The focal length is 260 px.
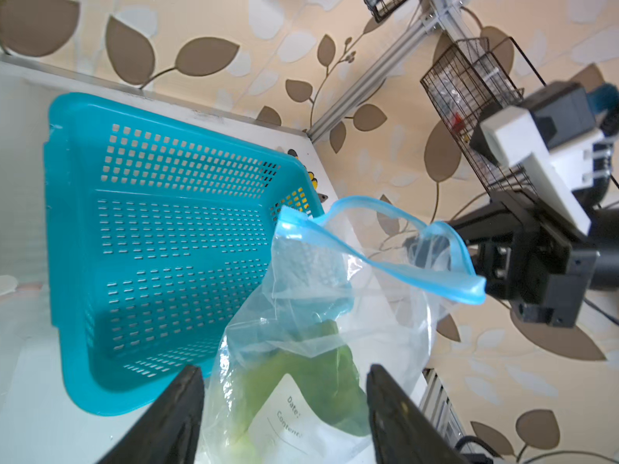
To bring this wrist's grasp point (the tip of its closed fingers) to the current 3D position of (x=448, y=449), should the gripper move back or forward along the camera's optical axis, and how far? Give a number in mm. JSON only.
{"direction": "back", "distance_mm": 31}

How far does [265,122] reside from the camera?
2.215 feet

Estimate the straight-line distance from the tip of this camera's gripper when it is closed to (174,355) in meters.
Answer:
0.203

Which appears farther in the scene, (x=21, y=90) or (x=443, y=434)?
(x=443, y=434)

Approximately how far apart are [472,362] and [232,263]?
65.6 cm

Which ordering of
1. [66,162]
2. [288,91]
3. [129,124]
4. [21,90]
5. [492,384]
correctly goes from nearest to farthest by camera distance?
1. [66,162]
2. [129,124]
3. [21,90]
4. [288,91]
5. [492,384]

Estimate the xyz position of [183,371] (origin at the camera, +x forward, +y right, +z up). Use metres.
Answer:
(0.083, -0.042, -0.044)

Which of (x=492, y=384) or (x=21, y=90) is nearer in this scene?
(x=21, y=90)

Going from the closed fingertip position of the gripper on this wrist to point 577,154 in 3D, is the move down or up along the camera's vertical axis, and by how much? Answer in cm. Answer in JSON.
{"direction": "up", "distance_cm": 9.9}

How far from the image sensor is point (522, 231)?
0.218m

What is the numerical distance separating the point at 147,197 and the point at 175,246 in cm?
7.5

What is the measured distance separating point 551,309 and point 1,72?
0.597m

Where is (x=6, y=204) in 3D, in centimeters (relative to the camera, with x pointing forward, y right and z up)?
(22.8, -30.1, 2.5)

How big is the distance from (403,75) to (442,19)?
122 millimetres

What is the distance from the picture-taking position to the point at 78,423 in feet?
0.686

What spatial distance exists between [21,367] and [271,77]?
0.579 meters

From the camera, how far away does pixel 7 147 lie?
9.69 inches

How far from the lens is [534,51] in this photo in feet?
1.844

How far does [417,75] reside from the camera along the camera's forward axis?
2.242ft

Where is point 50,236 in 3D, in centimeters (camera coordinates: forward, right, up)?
(16.6, -18.4, -0.3)

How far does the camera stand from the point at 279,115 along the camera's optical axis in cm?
68.4

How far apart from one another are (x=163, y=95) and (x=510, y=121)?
512 millimetres

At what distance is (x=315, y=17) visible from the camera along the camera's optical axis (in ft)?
1.595

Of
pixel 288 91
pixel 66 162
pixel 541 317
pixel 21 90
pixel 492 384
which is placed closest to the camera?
pixel 66 162

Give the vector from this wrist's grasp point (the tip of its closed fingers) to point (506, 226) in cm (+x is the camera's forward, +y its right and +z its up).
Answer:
(13.4, 17.0, 5.4)

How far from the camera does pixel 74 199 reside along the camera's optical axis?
185 mm

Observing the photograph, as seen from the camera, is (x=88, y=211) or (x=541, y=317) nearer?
(x=541, y=317)
